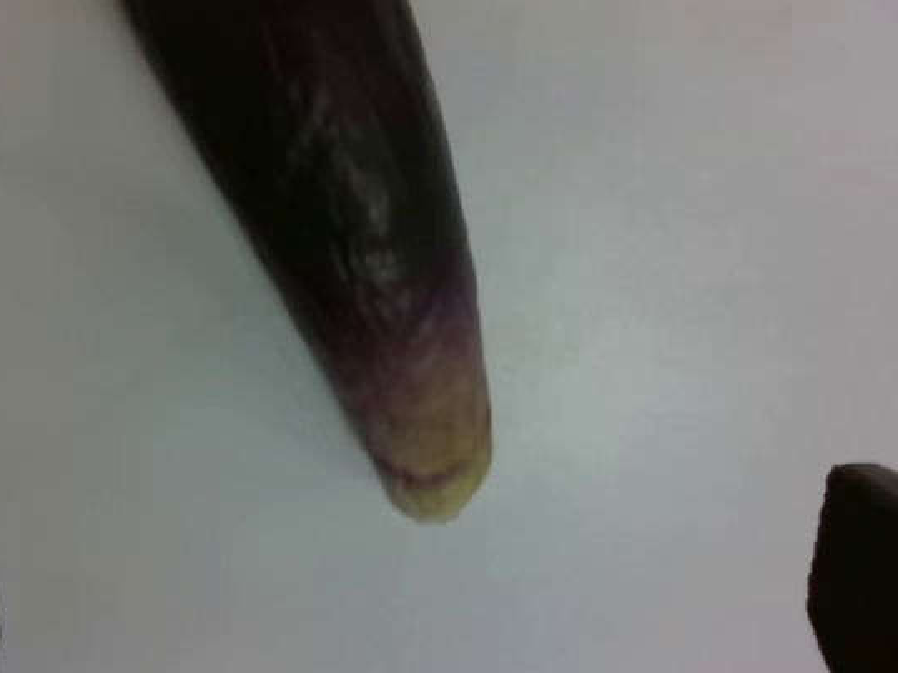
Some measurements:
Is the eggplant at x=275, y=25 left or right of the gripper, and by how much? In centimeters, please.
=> Left by 1.7 centimeters.
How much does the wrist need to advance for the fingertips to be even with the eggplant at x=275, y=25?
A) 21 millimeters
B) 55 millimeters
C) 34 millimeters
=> B
